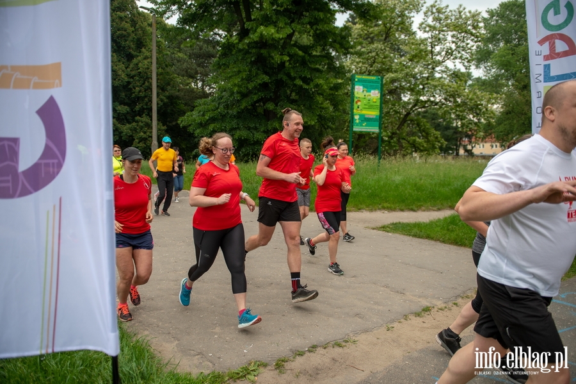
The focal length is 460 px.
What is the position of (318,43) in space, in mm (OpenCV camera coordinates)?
(1719, -8394, 25969)

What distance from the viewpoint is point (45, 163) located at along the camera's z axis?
8.18 ft

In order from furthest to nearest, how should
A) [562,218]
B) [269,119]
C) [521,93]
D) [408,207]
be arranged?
[521,93] > [269,119] > [408,207] > [562,218]

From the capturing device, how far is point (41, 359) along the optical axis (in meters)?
3.50

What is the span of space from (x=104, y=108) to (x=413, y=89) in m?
32.6

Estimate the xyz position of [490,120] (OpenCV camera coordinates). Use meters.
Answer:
(14.32, -5.07, 32.47)

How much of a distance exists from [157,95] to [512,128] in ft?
110

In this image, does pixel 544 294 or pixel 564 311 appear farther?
pixel 564 311

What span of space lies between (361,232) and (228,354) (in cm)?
638

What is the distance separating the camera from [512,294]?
2.39 meters

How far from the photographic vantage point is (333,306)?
5.23 m

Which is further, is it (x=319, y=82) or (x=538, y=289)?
(x=319, y=82)

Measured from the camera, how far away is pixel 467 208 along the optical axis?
2334 mm

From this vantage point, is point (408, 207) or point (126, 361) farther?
point (408, 207)

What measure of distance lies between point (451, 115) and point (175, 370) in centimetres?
3221

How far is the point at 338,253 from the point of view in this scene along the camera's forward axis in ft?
26.0

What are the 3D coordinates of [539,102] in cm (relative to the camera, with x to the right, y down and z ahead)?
(290, -102, 528)

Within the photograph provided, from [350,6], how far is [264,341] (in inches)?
1000

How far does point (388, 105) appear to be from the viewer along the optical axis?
112 ft

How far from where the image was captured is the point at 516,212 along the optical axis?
2391 millimetres

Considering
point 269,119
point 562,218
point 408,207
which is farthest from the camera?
point 269,119

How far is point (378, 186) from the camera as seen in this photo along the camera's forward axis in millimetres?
14836

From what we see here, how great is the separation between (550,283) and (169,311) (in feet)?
12.4
